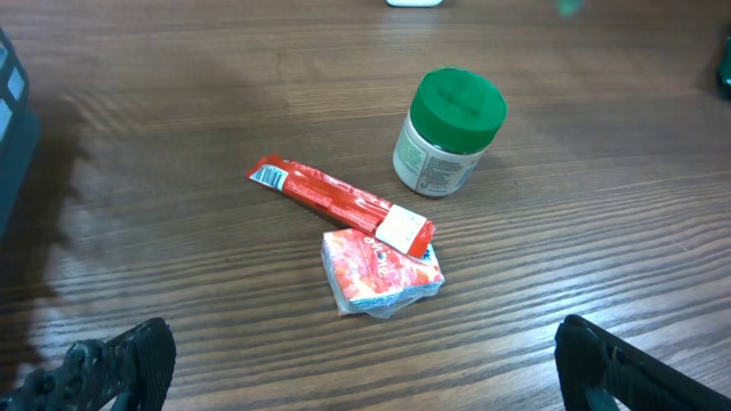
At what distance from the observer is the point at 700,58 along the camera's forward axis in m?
0.545

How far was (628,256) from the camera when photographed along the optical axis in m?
0.320

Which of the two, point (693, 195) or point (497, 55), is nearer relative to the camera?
point (693, 195)

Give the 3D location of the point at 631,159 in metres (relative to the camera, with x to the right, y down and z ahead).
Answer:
(0.283, -0.050, 0.393)

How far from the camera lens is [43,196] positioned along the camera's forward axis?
0.257 meters

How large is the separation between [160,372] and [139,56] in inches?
14.02

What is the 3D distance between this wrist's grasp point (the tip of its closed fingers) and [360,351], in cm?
15.6

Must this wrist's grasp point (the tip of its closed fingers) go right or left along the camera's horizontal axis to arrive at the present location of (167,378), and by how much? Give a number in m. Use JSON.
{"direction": "left", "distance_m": 0.049}

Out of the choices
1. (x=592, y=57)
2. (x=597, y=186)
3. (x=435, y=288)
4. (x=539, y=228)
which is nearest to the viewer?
(x=435, y=288)

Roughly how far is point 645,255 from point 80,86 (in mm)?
515

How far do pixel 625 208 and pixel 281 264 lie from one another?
32.2cm

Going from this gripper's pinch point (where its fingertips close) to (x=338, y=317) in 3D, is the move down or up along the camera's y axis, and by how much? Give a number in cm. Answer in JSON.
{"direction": "down", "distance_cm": 4.1}

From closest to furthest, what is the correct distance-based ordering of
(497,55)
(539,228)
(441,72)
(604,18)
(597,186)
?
(441,72) → (539,228) → (597,186) → (497,55) → (604,18)

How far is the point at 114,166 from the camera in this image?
0.916 ft

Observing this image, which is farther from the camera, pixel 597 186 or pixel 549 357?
pixel 597 186

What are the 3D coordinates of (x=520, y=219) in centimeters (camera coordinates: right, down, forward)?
(13.3, 1.2, 32.1)

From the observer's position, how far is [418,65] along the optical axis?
41.4cm

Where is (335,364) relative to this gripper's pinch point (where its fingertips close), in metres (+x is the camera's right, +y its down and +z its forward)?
(-0.019, 0.066, 0.137)

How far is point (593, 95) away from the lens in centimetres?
44.4

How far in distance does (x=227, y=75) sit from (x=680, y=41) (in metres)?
0.662

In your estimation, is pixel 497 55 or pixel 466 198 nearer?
pixel 466 198

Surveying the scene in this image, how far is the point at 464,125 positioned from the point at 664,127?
0.344 metres

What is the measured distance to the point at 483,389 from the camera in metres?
0.240

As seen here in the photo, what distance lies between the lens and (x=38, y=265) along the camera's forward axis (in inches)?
9.13

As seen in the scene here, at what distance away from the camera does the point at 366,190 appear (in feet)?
1.014

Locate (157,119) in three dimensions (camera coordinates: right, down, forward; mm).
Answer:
(-177, -74, 310)

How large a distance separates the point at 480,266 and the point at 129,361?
0.831ft
